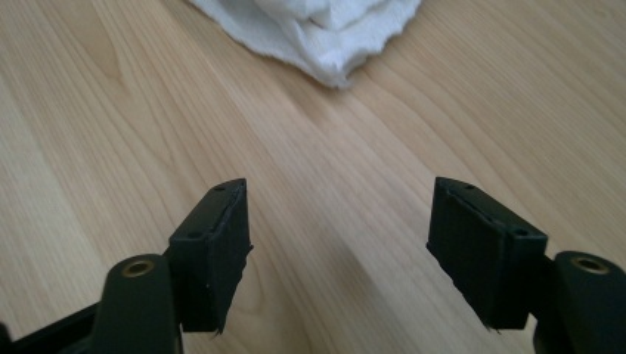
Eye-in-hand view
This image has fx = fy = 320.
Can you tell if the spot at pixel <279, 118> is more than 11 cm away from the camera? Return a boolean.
true

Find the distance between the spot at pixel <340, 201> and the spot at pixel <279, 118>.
about 4.8 cm

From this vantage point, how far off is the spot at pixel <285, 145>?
about 14.6 cm

